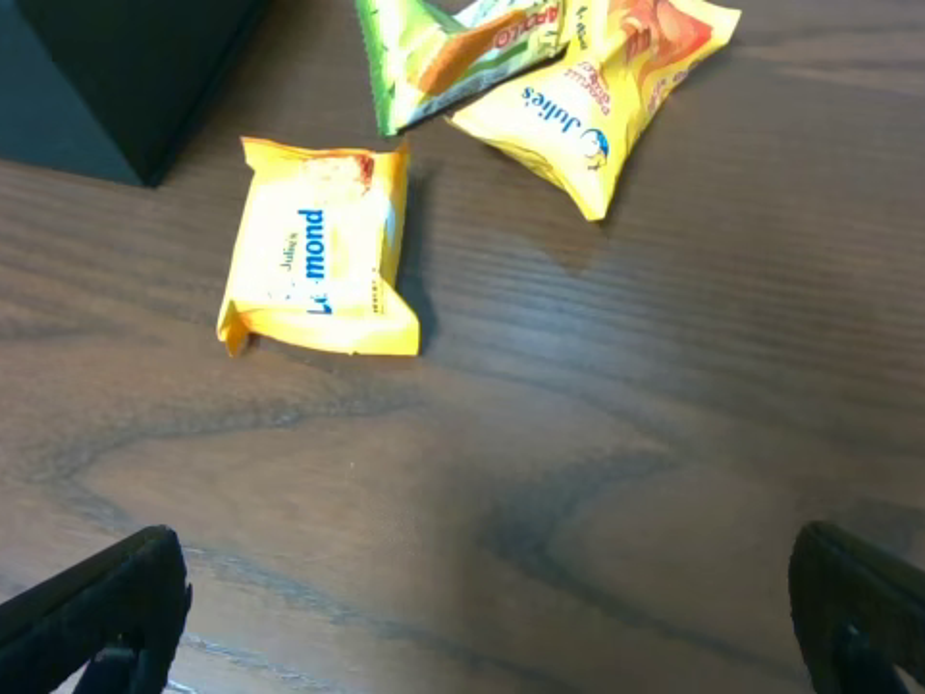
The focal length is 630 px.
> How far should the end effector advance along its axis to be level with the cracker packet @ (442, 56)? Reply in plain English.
About 17.9 centimeters.
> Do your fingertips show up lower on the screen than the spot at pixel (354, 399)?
Yes.
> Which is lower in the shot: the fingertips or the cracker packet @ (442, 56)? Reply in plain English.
In the shot, the fingertips appear lower than the cracker packet @ (442, 56).
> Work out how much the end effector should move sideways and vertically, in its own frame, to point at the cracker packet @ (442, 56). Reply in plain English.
It's 1.4 centimeters left and 7.2 centimeters up.
